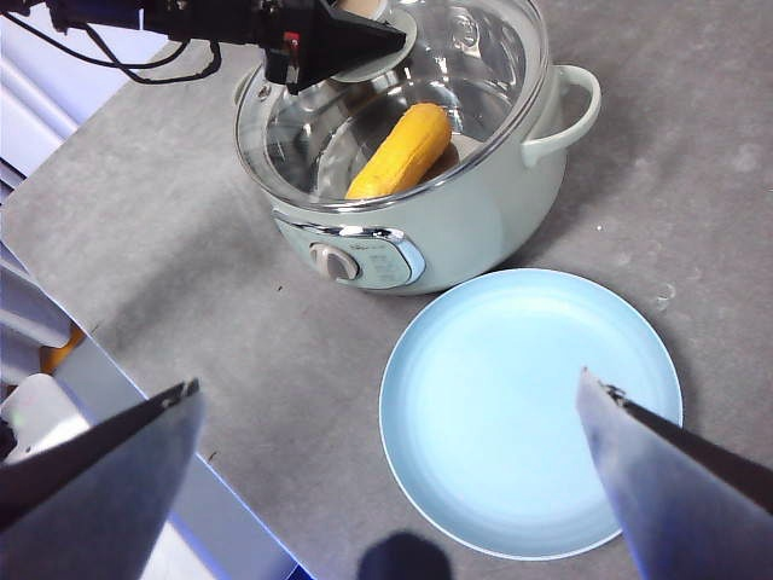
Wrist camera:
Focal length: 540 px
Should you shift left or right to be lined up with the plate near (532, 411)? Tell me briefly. Going by the photo, right.
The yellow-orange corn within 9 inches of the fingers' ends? No
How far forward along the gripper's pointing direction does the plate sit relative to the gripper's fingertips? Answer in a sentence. The plate is 8.2 inches ahead.
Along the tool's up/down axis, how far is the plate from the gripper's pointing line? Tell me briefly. Should be 5.7 inches down.
